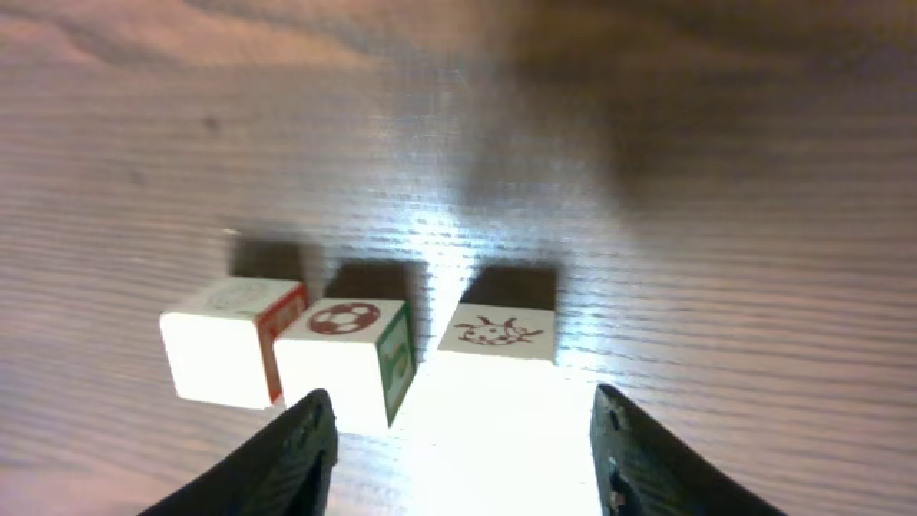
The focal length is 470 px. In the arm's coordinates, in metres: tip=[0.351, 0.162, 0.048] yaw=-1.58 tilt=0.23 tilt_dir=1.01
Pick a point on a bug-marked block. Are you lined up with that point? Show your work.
Bug-marked block: pixel (493, 333)
Spot straight below the gripper: (476, 353)
Offset right in the picture ≈ 0.003 m
Offset up in the picture ≈ 0.001 m
Picture right, in the arm's axes = (cos(yaw), sin(yaw)) = (cos(-1.58), sin(-1.58)) = (-0.009, -1.000)
Picture up, in the arm's axes = (-sin(yaw), cos(yaw)) = (1.000, -0.009)
Move = offset right × picture right + offset up × picture up = 0.003 × (-0.009, -1.000) + 0.001 × (1.000, -0.009) = (0.001, -0.003) m
Target = tip + move = (0.351, 0.162) + (0.001, -0.003) = (0.352, 0.159) m
Distance to move = √(0.001² + (-0.003)²) = 0.003 m
Lined up (within 0.02 m)? 0.003 < 0.02, so yes
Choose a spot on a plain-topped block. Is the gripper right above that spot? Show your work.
Plain-topped block: pixel (222, 351)
Spot straight below the gripper: (476, 353)
Offset right in the picture ≈ -0.077 m
Offset up in the picture ≈ -0.008 m
Picture right, in the arm's axes = (cos(yaw), sin(yaw)) = (cos(-1.58), sin(-1.58)) = (-0.009, -1.000)
Picture up, in the arm's axes = (-sin(yaw), cos(yaw)) = (1.000, -0.009)
Move = offset right × picture right + offset up × picture up = -0.077 × (-0.009, -1.000) + (-0.008) × (1.000, -0.009) = (-0.007, 0.077) m
Target = tip + move = (0.351, 0.162) + (-0.007, 0.077) = (0.344, 0.239) m
Distance to move = √((-0.007)² + 0.077²) = 0.077 m
Lined up (within 0.02 m)? 0.077 ≥ 0.02, so no
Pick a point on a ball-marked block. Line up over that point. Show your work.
Ball-marked block: pixel (344, 357)
Spot straight below the gripper: (476, 353)
Offset right in the picture ≈ -0.038 m
Offset up in the picture ≈ -0.004 m
Picture right, in the arm's axes = (cos(yaw), sin(yaw)) = (cos(-1.58), sin(-1.58)) = (-0.009, -1.000)
Picture up, in the arm's axes = (-sin(yaw), cos(yaw)) = (1.000, -0.009)
Move = offset right × picture right + offset up × picture up = -0.038 × (-0.009, -1.000) + (-0.004) × (1.000, -0.009) = (-0.004, 0.038) m
Target = tip + move = (0.351, 0.162) + (-0.004, 0.038) = (0.347, 0.200) m
Distance to move = √((-0.004)² + 0.038²) = 0.038 m
Lined up before moving (within 0.02 m)? 0.038 ≥ 0.02, so no
